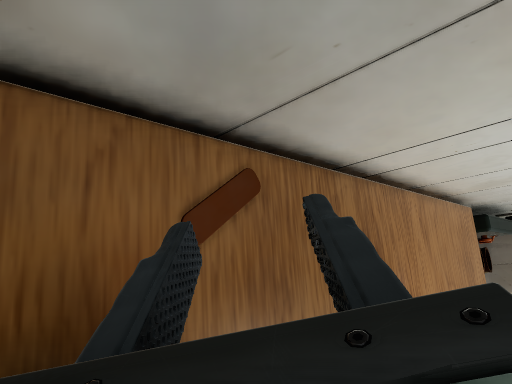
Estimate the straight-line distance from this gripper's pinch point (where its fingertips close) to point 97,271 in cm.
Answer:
14.6

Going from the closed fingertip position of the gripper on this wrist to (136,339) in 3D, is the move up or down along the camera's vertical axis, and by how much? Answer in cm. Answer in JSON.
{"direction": "down", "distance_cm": 2.1}

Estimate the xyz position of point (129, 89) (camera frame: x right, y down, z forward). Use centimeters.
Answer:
(-10.6, -8.6, 30.1)

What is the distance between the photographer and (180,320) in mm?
133

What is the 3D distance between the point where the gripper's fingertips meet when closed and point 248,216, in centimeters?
20.4

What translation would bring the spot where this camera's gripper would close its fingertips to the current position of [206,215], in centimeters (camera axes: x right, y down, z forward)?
(-4.5, 0.3, 16.0)

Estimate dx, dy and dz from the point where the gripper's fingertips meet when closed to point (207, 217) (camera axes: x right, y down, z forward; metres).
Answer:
(-0.044, 0.005, 0.160)

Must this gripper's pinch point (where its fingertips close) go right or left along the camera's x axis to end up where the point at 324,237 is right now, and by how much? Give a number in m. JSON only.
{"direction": "right", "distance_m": 0.027}

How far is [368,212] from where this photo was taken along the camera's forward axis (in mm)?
587

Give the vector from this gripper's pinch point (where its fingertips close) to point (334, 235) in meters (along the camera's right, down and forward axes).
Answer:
(0.031, -0.004, -0.056)

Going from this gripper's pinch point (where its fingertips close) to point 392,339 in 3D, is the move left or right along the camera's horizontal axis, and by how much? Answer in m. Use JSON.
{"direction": "right", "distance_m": 0.026}

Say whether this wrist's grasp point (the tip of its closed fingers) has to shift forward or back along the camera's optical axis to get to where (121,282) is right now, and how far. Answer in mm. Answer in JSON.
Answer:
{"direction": "forward", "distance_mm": 92}

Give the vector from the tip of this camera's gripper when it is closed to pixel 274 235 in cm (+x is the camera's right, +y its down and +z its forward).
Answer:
(2.4, 3.0, 22.8)

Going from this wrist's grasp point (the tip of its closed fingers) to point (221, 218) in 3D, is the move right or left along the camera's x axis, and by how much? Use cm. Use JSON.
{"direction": "left", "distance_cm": 3.2}

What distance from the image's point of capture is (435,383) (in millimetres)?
54

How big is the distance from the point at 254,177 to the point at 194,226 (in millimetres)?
103

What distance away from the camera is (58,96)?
0.273m

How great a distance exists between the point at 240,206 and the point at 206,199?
0.045 m

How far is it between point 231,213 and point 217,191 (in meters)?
0.027

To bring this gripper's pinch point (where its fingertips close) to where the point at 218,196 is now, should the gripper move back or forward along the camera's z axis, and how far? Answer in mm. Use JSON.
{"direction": "forward", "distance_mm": 176}
